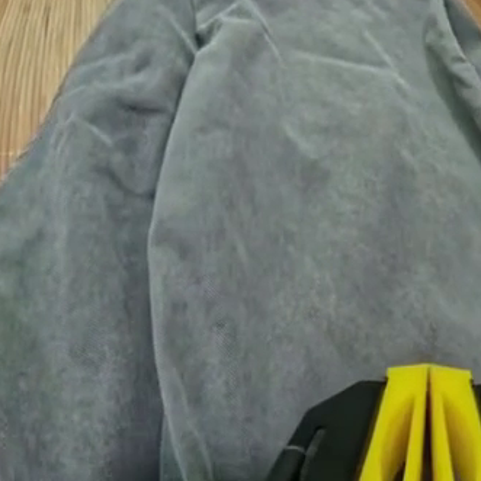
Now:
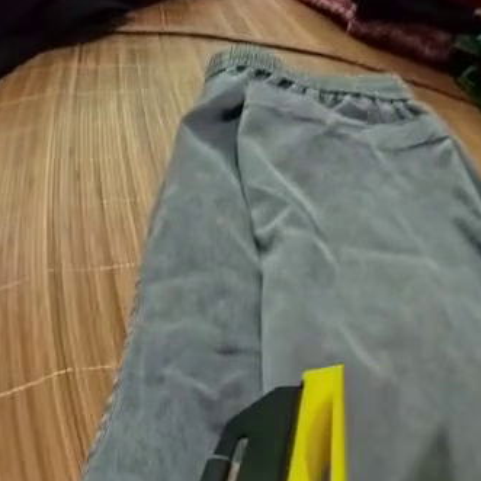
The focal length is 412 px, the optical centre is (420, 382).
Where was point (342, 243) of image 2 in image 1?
[293, 46]
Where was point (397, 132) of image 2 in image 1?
out of view
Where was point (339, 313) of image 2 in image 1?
[273, 98]
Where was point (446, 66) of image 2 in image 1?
out of view
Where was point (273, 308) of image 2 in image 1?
[195, 84]
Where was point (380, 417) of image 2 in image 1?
[302, 198]
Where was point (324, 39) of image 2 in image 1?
out of view
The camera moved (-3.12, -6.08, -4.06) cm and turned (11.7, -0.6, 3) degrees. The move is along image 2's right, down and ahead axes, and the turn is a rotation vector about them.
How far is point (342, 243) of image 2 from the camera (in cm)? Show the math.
Same point in image 1: (293, 46)
Lens distortion: too large to triangulate
Estimated depth: about 27.6 cm
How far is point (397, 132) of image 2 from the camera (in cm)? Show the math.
Same point in image 1: out of view, so can't triangulate
Estimated depth: about 36.4 cm
